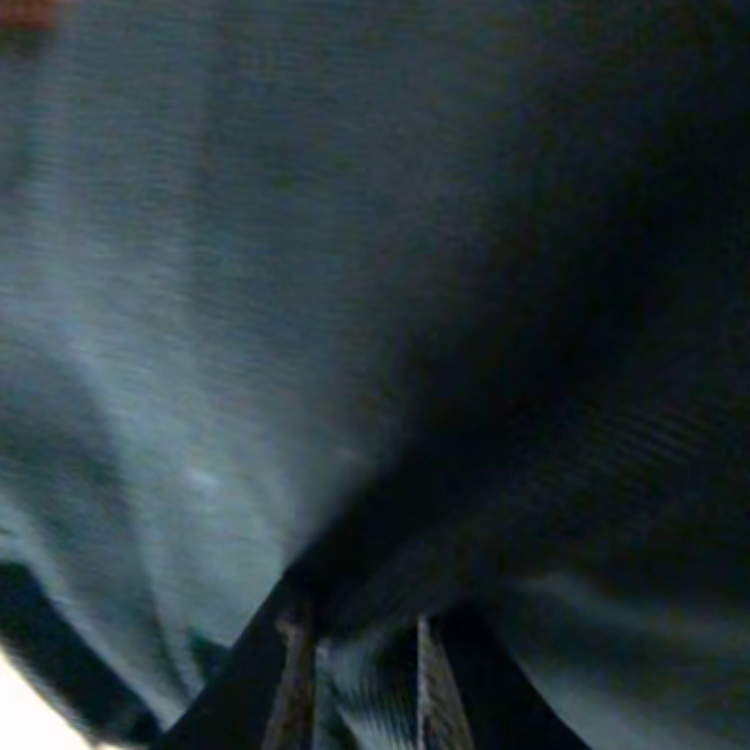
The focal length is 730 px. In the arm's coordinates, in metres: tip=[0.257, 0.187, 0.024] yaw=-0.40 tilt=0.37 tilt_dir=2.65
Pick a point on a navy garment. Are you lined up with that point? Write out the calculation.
Navy garment: at (541, 271)
Spot straight below the gripper: (416, 526)
Error right in the picture ~ 0.015 m
Error up in the picture ~ 0.043 m
Picture right, in the arm's axes = (cos(yaw), sin(yaw)) = (cos(-0.40), sin(-0.40)) = (0.921, -0.389)
Picture up, in the arm's axes = (-sin(yaw), cos(yaw)) = (0.389, 0.921)
Move = error right * picture right + error up * picture up = 0.015 * (0.921, -0.389) + 0.043 * (0.389, 0.921) = (0.031, 0.034) m
Target = tip + move = (0.257, 0.187) + (0.031, 0.034) = (0.288, 0.221) m
Length of the move = sqrt(0.031**2 + 0.034**2) = 0.046 m
Lined up (within 0.02 m)? 0.046 >= 0.02, so no
